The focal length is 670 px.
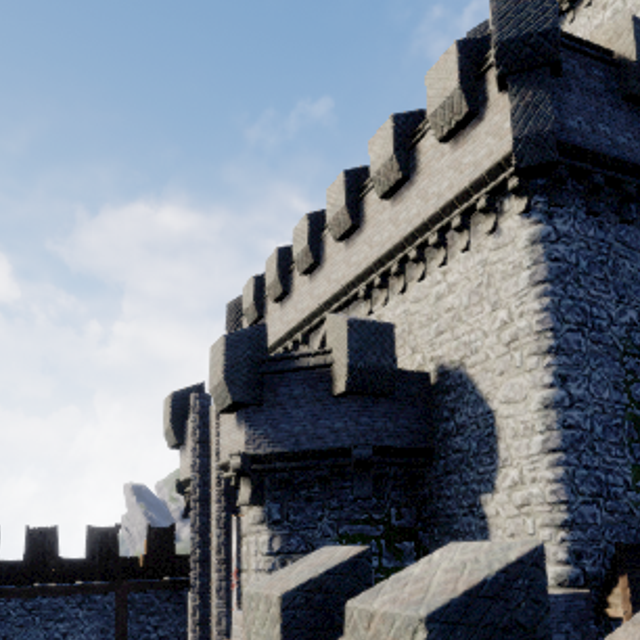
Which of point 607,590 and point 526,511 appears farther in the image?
point 526,511

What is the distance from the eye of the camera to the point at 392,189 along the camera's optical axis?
1982cm

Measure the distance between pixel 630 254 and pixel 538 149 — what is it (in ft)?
10.9

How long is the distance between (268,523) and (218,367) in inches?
170

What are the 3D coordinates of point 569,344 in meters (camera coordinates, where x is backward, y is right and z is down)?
(-14.05, 5.26, 0.58)

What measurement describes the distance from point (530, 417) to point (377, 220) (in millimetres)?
8848

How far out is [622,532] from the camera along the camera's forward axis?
43.0ft

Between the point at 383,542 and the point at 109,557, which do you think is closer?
the point at 383,542

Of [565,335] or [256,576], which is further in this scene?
[256,576]

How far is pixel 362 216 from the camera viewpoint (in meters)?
21.8

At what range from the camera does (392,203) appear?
66.0ft

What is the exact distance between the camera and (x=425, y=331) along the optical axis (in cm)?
1822

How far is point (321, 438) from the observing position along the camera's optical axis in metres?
16.6

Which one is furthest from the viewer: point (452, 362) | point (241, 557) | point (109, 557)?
point (109, 557)

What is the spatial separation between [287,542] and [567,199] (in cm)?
1049

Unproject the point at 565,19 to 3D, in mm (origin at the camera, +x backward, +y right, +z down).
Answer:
(-33580, 11359, -13352)

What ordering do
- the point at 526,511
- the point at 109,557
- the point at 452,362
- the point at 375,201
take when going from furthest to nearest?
1. the point at 109,557
2. the point at 375,201
3. the point at 452,362
4. the point at 526,511

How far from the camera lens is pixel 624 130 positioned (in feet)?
52.8

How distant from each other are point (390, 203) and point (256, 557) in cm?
1071

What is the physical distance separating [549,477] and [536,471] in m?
0.32

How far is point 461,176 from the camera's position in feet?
55.9

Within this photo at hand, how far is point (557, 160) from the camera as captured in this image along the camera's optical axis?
48.3 ft

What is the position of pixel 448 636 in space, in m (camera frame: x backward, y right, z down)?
(-4.61, 0.96, 2.35)
